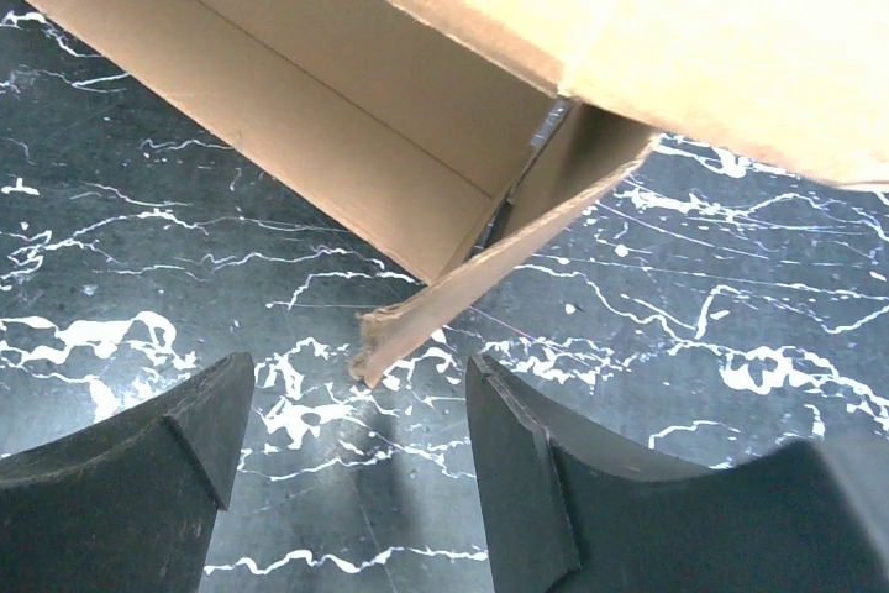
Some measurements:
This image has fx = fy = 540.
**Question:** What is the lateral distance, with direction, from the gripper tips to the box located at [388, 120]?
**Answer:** 1.3cm right

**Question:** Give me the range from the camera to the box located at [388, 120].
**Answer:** 28.7cm

